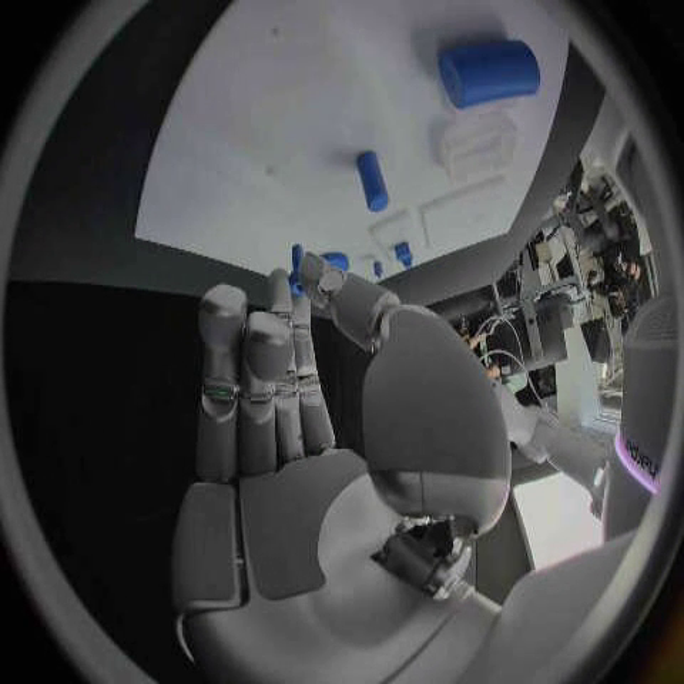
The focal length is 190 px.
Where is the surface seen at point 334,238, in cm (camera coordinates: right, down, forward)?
(-0.3, -10.5, 23.4)

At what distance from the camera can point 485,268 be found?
0.429m

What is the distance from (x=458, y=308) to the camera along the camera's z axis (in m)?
1.359

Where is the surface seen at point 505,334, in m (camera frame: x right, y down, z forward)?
(1.155, -0.039, 1.019)

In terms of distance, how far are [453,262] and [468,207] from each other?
0.693 ft

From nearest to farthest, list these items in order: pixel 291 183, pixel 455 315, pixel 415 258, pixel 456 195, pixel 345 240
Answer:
1. pixel 291 183
2. pixel 456 195
3. pixel 345 240
4. pixel 415 258
5. pixel 455 315

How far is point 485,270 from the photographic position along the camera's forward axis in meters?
0.441

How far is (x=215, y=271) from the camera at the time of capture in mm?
233

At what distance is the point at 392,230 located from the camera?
0.229m

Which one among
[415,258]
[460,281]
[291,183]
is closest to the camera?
[291,183]

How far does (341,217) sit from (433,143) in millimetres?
114

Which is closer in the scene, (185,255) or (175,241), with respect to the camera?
(175,241)

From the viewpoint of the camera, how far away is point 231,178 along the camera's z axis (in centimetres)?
11.8

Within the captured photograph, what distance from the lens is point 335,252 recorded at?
0.264 metres

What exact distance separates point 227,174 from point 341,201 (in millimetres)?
109

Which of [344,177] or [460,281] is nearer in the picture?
[344,177]

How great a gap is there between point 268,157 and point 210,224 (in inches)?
3.39

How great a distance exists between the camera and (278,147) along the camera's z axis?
107 millimetres

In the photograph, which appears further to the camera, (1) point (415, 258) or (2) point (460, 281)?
(2) point (460, 281)

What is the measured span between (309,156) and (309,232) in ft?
0.304

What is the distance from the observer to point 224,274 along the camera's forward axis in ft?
0.802

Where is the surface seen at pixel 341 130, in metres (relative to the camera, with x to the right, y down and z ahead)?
(0.003, -0.121, 0.106)

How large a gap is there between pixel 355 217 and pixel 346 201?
0.090ft
